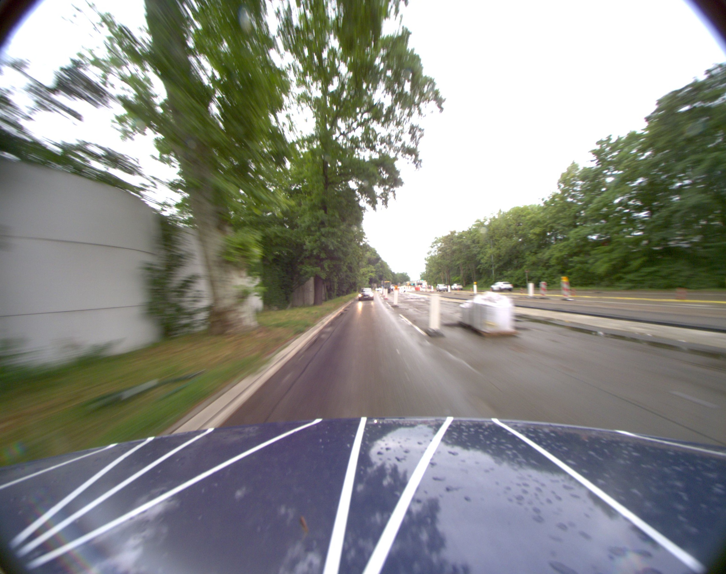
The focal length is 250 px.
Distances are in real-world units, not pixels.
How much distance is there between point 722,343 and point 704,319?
12.9 ft

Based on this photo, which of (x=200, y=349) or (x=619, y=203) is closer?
(x=200, y=349)

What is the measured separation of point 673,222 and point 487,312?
22213 millimetres

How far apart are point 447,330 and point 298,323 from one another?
19.9 feet

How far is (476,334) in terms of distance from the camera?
7.71 meters

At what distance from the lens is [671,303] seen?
1363 centimetres

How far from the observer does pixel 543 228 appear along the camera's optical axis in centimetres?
3635

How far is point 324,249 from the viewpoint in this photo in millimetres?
19760

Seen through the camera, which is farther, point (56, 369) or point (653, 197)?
point (653, 197)

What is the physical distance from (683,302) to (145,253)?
2404 cm

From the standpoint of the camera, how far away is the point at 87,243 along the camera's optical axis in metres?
5.80

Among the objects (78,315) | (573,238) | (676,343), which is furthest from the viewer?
(573,238)

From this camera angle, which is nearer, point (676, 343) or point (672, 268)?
point (676, 343)

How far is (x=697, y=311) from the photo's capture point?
1044cm

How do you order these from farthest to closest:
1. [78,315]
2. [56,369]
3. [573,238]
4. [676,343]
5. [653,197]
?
[573,238] > [653,197] > [676,343] > [78,315] > [56,369]

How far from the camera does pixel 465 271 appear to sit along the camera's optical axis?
72.5m

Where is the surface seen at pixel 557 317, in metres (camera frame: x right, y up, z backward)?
(8.54, -1.25, -11.30)

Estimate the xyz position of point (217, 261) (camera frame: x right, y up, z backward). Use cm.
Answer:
(-387, 76, -672)

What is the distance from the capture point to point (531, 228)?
40.9 meters

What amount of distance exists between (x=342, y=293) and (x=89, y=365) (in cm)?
3964

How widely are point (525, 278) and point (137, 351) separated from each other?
4584cm

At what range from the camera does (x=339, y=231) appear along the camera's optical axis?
60.9 ft

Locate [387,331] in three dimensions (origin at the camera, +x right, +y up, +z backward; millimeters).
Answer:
(859, -1566, -9595)
